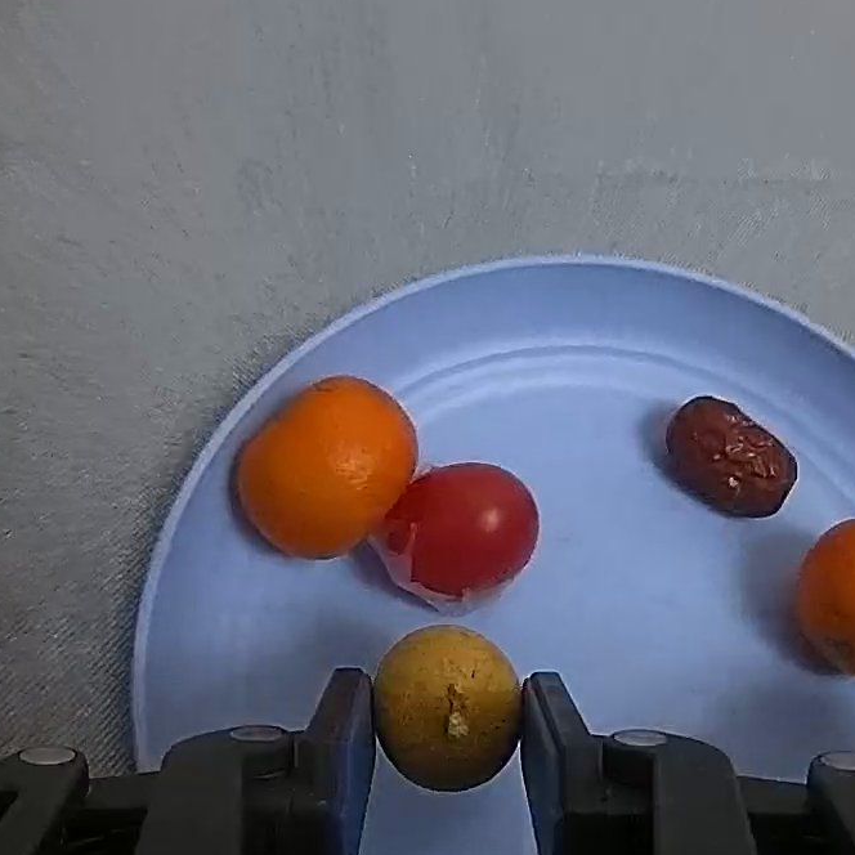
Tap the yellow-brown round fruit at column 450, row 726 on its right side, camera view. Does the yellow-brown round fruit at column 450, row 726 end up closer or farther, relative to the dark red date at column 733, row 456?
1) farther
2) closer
1
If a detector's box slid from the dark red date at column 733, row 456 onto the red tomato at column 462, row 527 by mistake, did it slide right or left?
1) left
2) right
1
